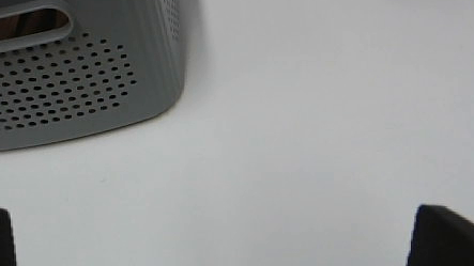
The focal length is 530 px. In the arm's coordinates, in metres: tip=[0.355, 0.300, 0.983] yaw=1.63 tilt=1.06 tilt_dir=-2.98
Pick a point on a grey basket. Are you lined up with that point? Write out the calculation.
Grey basket: pixel (103, 73)
Spot straight below the gripper: below the image
Offset right in the image ≈ -0.112 m
Offset up in the image ≈ 0.228 m
Image right, in the arm's axes = (cos(yaw), sin(yaw)) = (cos(1.63), sin(1.63)) = (-0.059, 0.998)
Image up, in the arm's axes = (-sin(yaw), cos(yaw)) = (-0.998, -0.059)
Move = offset right × image right + offset up × image up = -0.112 × (-0.059, 0.998) + 0.228 × (-0.998, -0.059) = (-0.221, -0.125) m
Target = tip + move = (0.355, 0.300) + (-0.221, -0.125) = (0.134, 0.175) m
Length of the move = √((-0.221)² + (-0.125)²) = 0.254 m
Lined up (within 0.02 m)? 0.254 ≥ 0.02, so no
